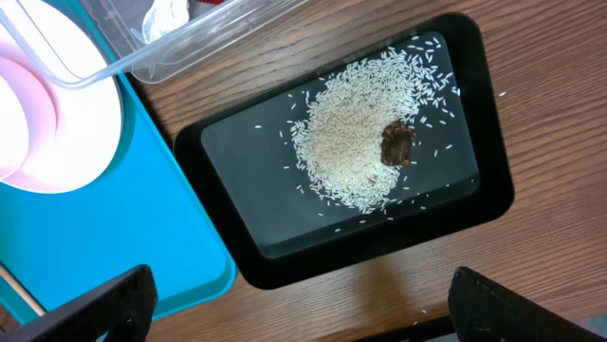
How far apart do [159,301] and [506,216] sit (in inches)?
16.48

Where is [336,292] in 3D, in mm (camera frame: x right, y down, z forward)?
(42, 147, 370)

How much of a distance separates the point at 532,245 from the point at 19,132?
519mm

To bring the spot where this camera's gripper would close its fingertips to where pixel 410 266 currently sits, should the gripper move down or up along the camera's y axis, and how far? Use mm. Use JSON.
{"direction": "down", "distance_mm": 76}

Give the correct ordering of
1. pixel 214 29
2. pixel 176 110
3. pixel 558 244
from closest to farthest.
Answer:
1. pixel 214 29
2. pixel 176 110
3. pixel 558 244

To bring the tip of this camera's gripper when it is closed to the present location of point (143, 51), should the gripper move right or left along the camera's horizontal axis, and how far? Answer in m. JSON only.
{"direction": "left", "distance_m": 0.097}

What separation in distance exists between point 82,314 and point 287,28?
0.868 ft

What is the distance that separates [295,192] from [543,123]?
0.250 m

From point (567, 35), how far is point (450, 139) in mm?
127

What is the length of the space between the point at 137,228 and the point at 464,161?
360 millimetres

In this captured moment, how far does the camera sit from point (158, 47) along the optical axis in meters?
0.187

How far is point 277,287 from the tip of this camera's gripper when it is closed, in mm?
246

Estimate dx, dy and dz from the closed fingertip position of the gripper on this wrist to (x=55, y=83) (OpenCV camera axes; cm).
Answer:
(-15.6, -9.0, 10.0)

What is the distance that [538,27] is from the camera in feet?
0.868

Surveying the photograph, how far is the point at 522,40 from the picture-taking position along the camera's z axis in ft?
0.881

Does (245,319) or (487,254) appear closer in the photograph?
(487,254)

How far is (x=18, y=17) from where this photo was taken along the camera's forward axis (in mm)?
263

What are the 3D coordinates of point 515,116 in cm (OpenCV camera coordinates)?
(20.4, -5.1, 29.1)

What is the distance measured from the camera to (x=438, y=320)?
36.3cm

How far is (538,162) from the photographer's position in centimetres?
30.5

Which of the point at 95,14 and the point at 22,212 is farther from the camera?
the point at 22,212

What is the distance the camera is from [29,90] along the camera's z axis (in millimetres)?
274

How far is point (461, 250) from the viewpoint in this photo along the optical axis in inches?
13.49

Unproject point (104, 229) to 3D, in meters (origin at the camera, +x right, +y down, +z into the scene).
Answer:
(-0.226, 0.069, 0.352)

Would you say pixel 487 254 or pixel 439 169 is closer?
pixel 439 169

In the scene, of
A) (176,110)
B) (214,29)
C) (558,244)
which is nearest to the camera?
(214,29)

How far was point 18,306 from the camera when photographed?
38.9 centimetres
